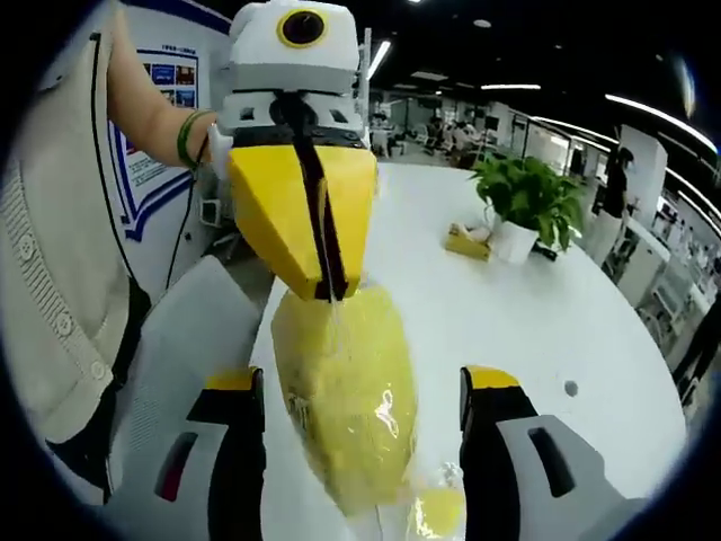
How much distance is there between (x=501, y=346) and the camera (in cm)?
39.1

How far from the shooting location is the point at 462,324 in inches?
17.50

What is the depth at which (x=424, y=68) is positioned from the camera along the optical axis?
3865 mm

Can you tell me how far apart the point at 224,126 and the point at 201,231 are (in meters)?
2.209

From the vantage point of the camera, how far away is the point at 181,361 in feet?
0.861

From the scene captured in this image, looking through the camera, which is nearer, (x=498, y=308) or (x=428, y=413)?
(x=428, y=413)

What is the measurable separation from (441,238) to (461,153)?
5319mm

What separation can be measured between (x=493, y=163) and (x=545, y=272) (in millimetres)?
373

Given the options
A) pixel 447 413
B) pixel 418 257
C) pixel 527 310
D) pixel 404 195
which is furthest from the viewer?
pixel 404 195

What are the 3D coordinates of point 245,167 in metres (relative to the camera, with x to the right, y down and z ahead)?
(-0.033, -0.028, 0.057)

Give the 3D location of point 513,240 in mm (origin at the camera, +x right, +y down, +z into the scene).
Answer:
(423, -73, 569)

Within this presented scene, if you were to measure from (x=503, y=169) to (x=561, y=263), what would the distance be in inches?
17.02

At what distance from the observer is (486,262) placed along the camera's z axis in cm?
62.1

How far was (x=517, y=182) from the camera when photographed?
484 millimetres

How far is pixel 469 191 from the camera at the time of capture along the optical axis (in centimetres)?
118.3

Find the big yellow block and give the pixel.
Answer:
[344,389]

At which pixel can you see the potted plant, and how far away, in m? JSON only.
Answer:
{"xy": [527, 203], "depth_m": 0.458}

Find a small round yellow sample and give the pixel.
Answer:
(437, 513)

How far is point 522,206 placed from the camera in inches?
17.87

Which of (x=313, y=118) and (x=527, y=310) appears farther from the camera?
(x=527, y=310)

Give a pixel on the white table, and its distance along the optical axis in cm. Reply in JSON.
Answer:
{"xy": [541, 327], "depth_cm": 41.8}
